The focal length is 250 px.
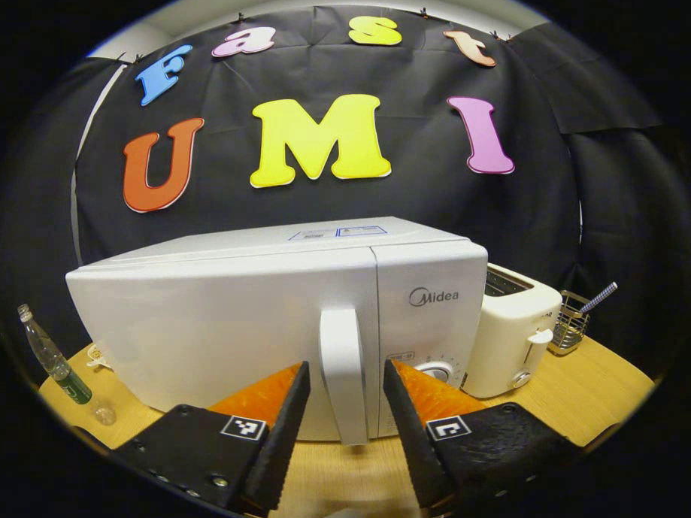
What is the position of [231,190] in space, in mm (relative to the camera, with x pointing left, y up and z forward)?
(272, 184, 507)

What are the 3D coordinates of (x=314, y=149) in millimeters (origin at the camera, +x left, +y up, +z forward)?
(74, 293, 508)

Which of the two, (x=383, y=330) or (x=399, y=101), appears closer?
(x=383, y=330)

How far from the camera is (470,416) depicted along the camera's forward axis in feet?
0.200

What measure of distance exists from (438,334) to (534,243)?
0.614 m

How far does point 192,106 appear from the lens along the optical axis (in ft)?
1.446

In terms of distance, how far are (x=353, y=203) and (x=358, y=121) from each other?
0.241m

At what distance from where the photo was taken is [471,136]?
0.500 m

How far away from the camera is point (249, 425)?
0.063 m

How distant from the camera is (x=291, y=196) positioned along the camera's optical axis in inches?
20.69

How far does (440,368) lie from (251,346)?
12.7cm

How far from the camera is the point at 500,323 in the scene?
0.617ft

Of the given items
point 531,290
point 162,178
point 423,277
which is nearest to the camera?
point 423,277

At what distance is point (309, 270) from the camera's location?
120mm

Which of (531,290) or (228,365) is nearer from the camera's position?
(228,365)

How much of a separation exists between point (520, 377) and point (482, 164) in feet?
1.877

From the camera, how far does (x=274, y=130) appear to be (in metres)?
0.491

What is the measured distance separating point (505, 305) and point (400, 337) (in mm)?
138

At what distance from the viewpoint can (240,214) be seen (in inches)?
20.43

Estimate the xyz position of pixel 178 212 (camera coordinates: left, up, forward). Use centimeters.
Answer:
(42.3, 13.3, 49.1)

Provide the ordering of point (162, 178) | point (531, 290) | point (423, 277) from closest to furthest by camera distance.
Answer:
1. point (423, 277)
2. point (531, 290)
3. point (162, 178)

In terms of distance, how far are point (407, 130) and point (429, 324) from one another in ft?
1.856

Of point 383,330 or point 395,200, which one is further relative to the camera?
point 395,200
